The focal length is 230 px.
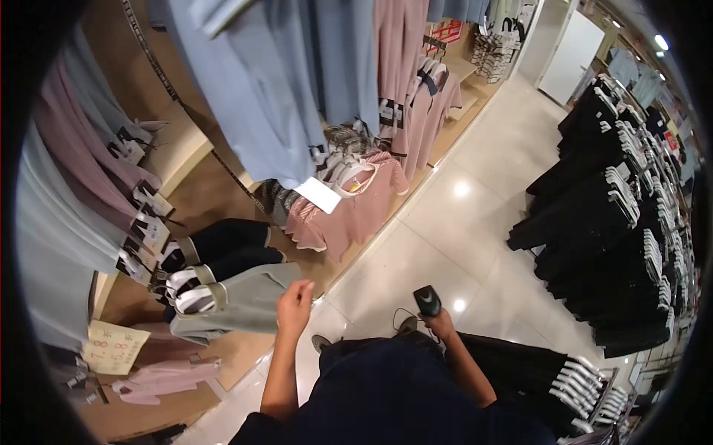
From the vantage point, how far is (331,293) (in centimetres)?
147.7

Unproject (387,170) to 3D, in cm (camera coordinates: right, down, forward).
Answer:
(9.7, -18.6, 90.1)

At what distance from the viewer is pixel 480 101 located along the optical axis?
7.333ft

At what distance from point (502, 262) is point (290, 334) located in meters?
1.738

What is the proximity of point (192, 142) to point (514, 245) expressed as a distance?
2.121 meters

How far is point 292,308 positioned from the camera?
0.419 metres

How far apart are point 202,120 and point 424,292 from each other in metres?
0.846

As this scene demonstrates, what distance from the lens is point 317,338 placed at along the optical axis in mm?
1368

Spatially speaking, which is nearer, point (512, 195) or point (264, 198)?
point (264, 198)

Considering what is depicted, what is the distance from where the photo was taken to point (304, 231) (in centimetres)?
83.7

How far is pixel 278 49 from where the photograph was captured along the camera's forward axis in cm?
20.6

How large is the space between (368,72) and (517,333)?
1.960m

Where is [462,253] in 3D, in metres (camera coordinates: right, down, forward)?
(0.770, 0.287, 1.633)

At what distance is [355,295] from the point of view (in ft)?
4.891

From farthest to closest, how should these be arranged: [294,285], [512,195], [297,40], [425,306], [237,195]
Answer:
[512,195] → [237,195] → [425,306] → [294,285] → [297,40]

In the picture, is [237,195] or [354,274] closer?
[237,195]

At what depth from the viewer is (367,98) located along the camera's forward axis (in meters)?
0.410

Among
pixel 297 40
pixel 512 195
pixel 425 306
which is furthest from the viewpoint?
pixel 512 195

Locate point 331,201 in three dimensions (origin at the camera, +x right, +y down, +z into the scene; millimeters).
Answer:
(-65, -31, 461)

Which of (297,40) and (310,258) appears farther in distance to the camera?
(310,258)

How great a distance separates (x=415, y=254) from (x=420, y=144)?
821 mm

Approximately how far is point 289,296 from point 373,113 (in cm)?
42.6

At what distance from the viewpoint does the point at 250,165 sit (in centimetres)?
42.9
